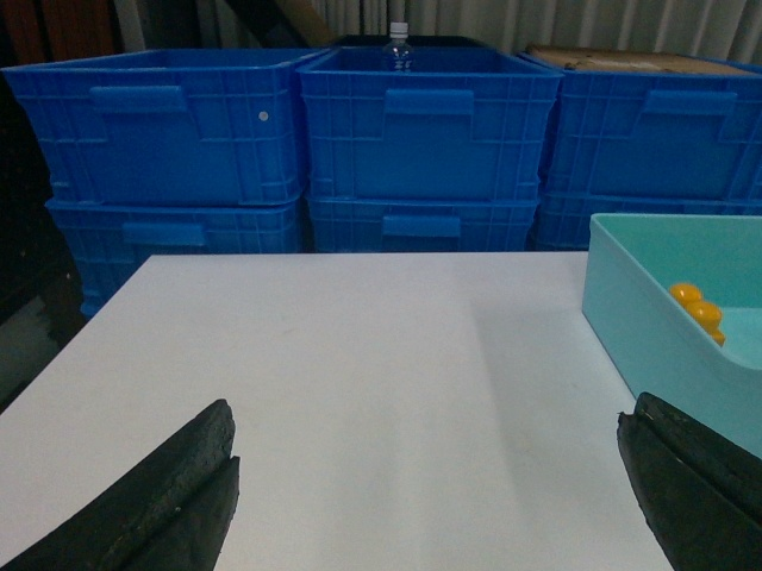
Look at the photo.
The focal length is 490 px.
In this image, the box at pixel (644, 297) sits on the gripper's right.
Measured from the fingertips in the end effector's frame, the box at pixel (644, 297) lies 7.2 inches to the right, 4.6 inches down and 9.4 inches forward.
